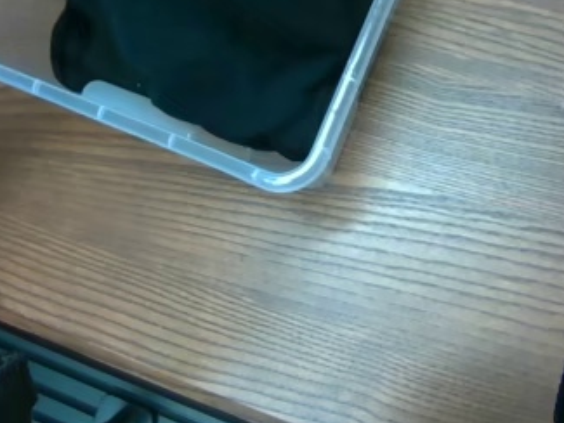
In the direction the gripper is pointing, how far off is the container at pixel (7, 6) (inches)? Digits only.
13.5
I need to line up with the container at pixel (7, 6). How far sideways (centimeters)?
left by 20.7
